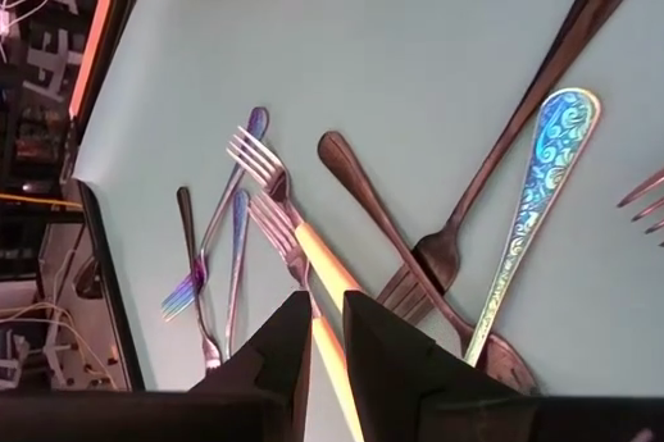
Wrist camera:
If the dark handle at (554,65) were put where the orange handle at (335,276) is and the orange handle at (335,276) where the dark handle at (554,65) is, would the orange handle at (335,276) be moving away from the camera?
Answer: No.
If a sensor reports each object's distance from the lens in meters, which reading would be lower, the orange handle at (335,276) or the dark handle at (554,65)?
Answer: The dark handle.
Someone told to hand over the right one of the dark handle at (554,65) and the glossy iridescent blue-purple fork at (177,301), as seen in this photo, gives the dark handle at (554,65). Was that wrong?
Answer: No.
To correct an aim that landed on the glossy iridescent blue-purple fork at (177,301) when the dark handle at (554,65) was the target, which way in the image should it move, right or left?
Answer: Right.
